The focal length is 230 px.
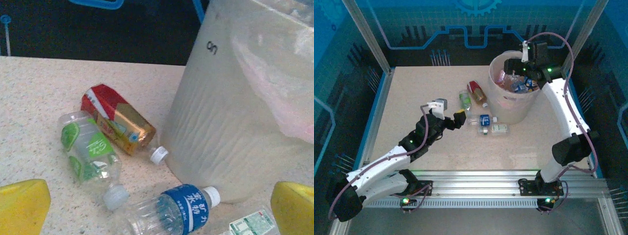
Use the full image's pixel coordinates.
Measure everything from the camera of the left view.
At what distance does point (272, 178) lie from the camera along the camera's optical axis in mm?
351

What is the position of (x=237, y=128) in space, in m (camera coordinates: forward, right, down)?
(0.282, 0.101, 0.014)

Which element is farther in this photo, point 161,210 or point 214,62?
point 161,210

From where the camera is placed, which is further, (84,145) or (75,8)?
(75,8)

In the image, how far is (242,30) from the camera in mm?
231

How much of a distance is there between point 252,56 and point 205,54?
7.4 cm

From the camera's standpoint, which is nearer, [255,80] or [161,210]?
[255,80]

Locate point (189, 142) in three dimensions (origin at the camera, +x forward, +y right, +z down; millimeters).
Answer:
(351, 51, 38)

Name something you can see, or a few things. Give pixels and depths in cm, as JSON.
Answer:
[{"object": "red-and-gold bottle", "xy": [117, 120], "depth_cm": 38.5}, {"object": "green-label bottle", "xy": [90, 153], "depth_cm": 32.0}, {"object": "white-label bottle", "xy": [243, 232], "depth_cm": 30.2}, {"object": "blue-label bottle", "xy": [171, 215], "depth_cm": 30.2}]

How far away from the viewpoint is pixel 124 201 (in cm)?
31.4

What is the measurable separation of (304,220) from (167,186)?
32.7 cm

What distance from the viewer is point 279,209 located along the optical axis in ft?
0.293

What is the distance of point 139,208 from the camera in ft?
0.978

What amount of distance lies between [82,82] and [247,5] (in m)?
0.398

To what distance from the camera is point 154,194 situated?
37.0 centimetres

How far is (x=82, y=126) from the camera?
0.349 m

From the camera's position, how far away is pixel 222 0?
252mm
